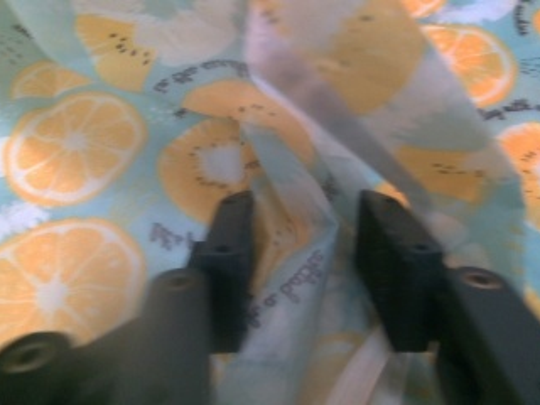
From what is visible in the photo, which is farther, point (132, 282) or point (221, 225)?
point (132, 282)

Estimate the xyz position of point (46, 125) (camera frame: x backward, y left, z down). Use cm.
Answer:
(-13.9, 8.5, -2.9)

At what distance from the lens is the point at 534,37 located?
153mm

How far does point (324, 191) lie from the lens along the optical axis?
0.097m

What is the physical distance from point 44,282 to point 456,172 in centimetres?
12.0

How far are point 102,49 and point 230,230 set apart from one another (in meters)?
0.096

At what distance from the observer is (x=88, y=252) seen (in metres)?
0.110

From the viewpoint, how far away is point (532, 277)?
0.095m

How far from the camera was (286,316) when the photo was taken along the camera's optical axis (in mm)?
81

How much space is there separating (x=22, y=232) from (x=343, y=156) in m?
0.102

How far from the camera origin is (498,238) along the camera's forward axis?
0.297 ft

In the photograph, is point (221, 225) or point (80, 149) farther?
point (80, 149)

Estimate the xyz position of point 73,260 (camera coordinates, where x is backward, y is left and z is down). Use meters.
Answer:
(-0.109, 0.058, 0.017)

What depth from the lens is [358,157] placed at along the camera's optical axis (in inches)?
4.14

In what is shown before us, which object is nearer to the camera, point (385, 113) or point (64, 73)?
point (385, 113)

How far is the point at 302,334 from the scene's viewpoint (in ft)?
0.262

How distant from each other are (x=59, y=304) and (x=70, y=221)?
2.7 centimetres

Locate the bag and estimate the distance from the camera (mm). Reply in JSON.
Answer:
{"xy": [76, 152], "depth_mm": 131}
